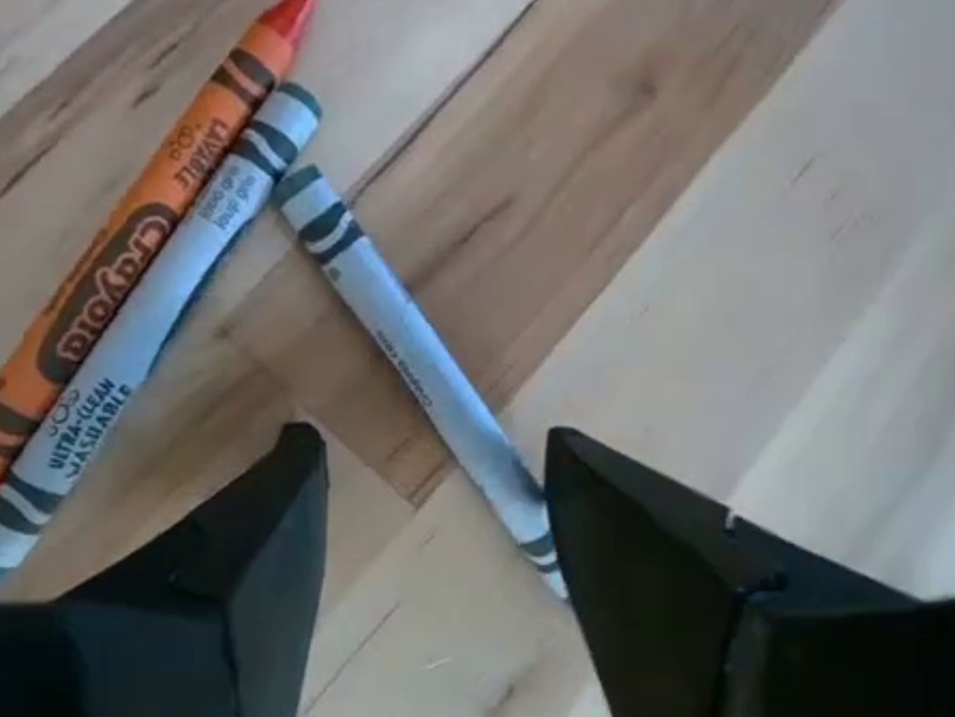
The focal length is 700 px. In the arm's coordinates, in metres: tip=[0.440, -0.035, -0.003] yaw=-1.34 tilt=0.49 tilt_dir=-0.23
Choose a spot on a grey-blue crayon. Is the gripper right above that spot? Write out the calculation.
Grey-blue crayon: pixel (399, 360)
Going straight down, the gripper lands at: (439, 453)
Gap right in the picture: about -0.008 m
Gap up in the picture: about 0.015 m
Picture right, in the arm's axes = (cos(yaw), sin(yaw)) = (cos(-1.34), sin(-1.34)) = (0.229, -0.973)
Picture up, in the arm's axes = (-sin(yaw), cos(yaw)) = (0.973, 0.229)
Move = gap right * picture right + gap up * picture up = -0.008 * (0.229, -0.973) + 0.015 * (0.973, 0.229) = (0.013, 0.011) m
Goal = tip + move = (0.440, -0.035) + (0.013, 0.011) = (0.453, -0.024) m
Distance to move = sqrt(0.013^2 + 0.011^2) = 0.017 m
Lined up (within 0.02 m)? 0.017 < 0.02, so yes
